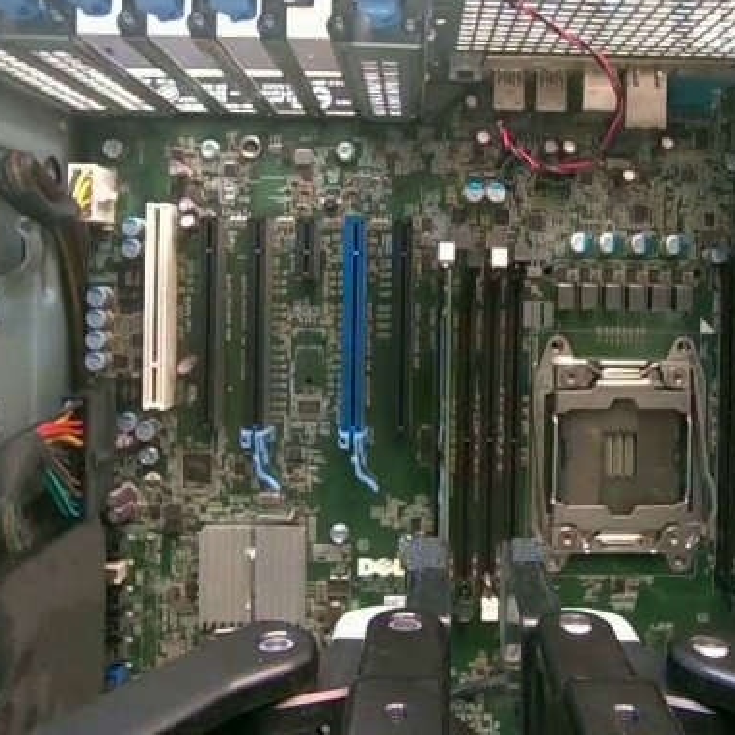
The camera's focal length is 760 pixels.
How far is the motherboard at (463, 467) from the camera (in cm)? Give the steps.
Real size ≈ 26.0 cm
Opposite edges: (447, 89), (473, 679)
Apparent size = √((473 − 447)² + (679 − 89)²) = 591 px
Distance = focal length × real size ÷ apparent size = 760 × 26.0 ÷ 591 = 33.4 cm
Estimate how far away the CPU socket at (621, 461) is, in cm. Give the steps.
Real size ≈ 8.5 cm
Opposite edges: (621, 359), (621, 552)
Apparent size = 552 − 359 = 193 px
Distance = focal length × real size ÷ apparent size = 760 × 8.5 ÷ 193 = 33.5 cm
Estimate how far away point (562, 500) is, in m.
0.332
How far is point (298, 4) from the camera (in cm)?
22.3
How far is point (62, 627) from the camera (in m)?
0.270
